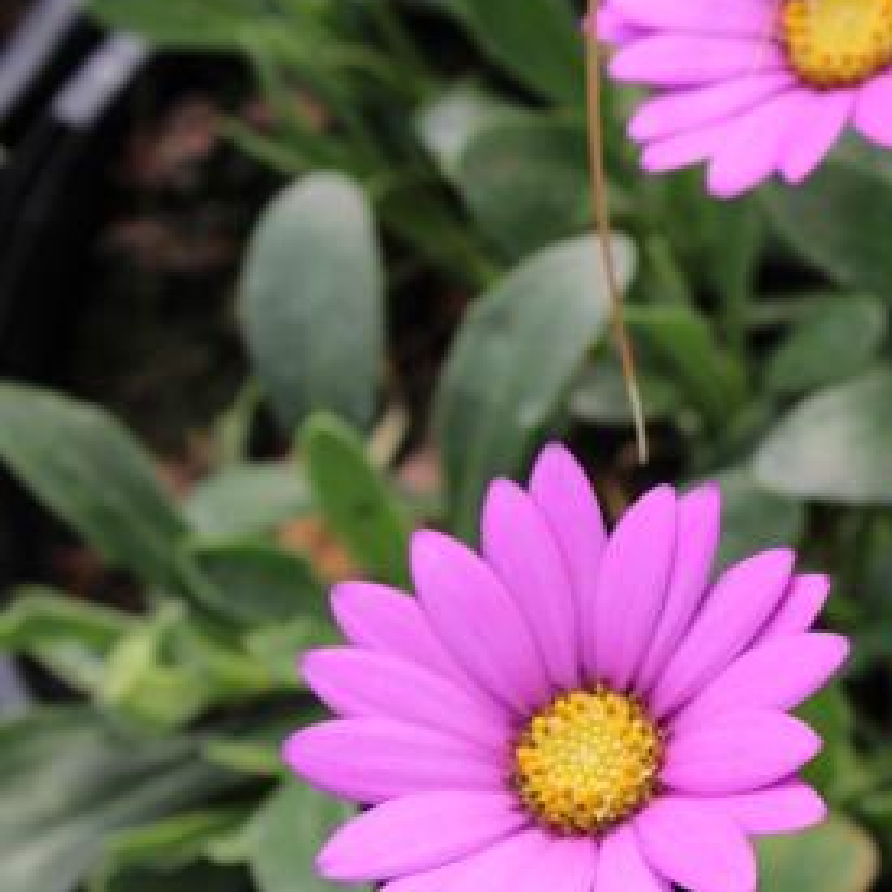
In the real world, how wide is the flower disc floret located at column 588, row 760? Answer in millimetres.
13

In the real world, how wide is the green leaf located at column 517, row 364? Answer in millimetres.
15

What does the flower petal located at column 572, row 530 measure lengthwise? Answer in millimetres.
20

